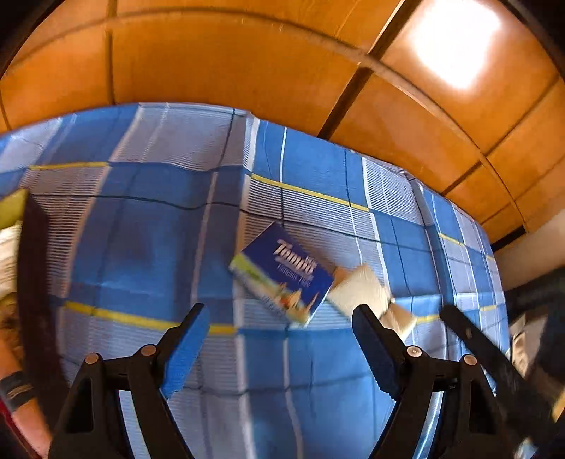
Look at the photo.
Q: So how far is the blue tissue pack at (x=283, y=272) from the spot at pixel (x=97, y=215)? Reply in plain English.
A: The distance from the blue tissue pack at (x=283, y=272) to the spot at pixel (x=97, y=215) is 18.3 centimetres.
Q: Measure the straight-line distance from the spot at pixel (x=389, y=132) to the spot at pixel (x=146, y=356). Reply in plain English.
A: From the spot at pixel (x=389, y=132) to the spot at pixel (x=146, y=356) it is 43.4 centimetres.
Q: Determine the additional camera distance of the spot at pixel (x=389, y=132) over the spot at pixel (x=97, y=215). Reply in plain English.
A: The depth of the spot at pixel (x=389, y=132) exceeds that of the spot at pixel (x=97, y=215) by 16.8 centimetres.
Q: How much is the distance from the spot at pixel (x=380, y=411) to the spot at pixel (x=376, y=215)? Reply in plain English.
A: A straight line from the spot at pixel (x=380, y=411) to the spot at pixel (x=376, y=215) would be 25.0 centimetres long.
Q: Can you estimate how far the spot at pixel (x=364, y=218) is from the spot at pixel (x=203, y=137)? Reply in plain English.
A: The spot at pixel (x=203, y=137) and the spot at pixel (x=364, y=218) are 23.0 centimetres apart.
Q: what is distance of the blue tissue pack at (x=283, y=272) to the camera
Reply in plain English.
A: The range from the camera to the blue tissue pack at (x=283, y=272) is 16.2 centimetres.
Q: Does the spot at pixel (x=380, y=411) sit beyond the 8 centimetres mark from the camera?
A: yes
Q: Farther one, the spot at pixel (x=364, y=218) or the spot at pixel (x=203, y=137)? Reply in plain English.
A: Of the spot at pixel (x=364, y=218) and the spot at pixel (x=203, y=137), the more distant from the viewpoint is the spot at pixel (x=364, y=218).
